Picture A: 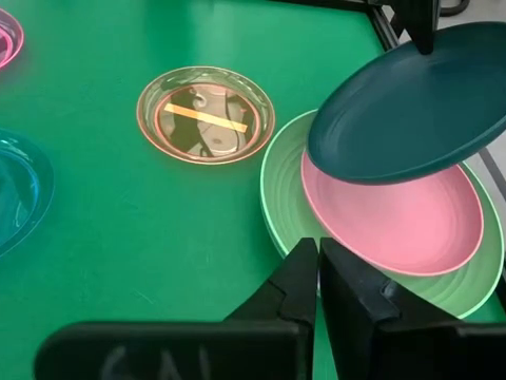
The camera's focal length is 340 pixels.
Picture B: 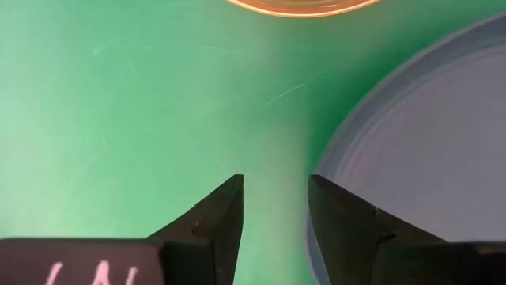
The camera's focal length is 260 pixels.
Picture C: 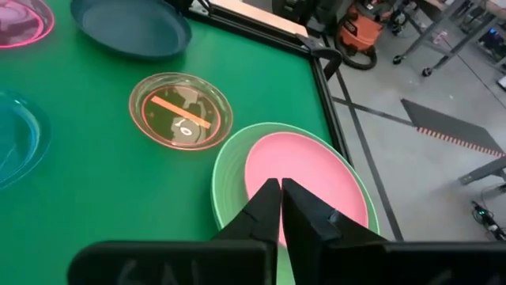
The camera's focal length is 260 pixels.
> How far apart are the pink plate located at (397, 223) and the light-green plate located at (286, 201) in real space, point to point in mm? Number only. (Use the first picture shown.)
119
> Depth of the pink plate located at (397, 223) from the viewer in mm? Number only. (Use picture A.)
342
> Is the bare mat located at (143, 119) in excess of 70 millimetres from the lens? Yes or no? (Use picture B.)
yes
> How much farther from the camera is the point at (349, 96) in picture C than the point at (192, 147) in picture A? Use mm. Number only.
1994
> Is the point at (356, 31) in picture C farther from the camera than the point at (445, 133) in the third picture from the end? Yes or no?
yes
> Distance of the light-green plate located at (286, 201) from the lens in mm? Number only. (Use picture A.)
332
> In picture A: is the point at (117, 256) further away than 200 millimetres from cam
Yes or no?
yes
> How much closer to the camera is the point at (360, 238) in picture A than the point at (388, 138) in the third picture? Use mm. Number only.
1907
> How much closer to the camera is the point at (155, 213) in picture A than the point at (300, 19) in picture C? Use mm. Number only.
2408
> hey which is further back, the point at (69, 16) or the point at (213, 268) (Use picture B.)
point at (69, 16)
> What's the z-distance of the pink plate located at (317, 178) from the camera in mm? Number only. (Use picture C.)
408
